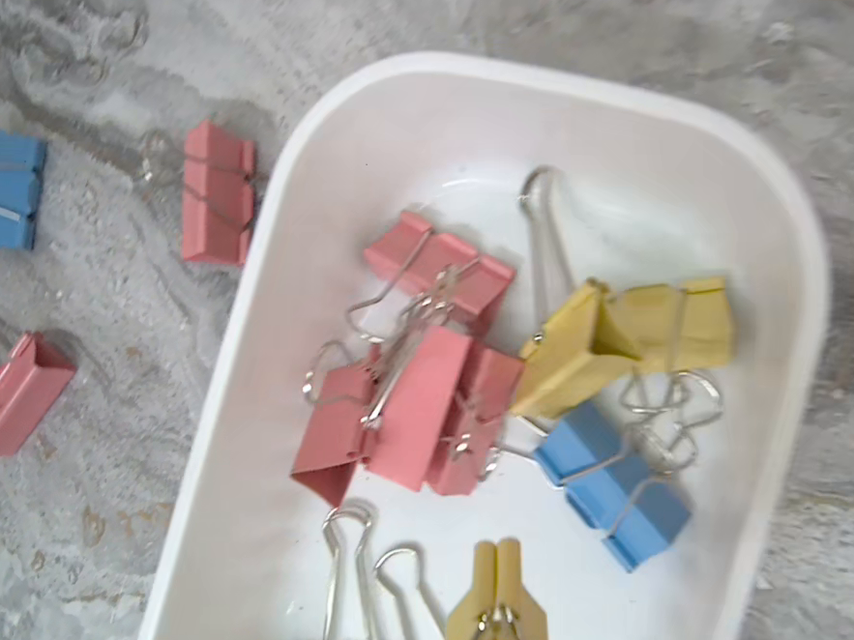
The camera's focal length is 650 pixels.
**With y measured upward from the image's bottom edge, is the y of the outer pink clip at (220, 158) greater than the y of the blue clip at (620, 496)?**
yes

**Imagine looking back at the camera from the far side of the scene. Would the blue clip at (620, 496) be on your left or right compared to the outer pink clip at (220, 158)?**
left

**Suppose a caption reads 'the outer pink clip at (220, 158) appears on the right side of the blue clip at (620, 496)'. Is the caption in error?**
yes

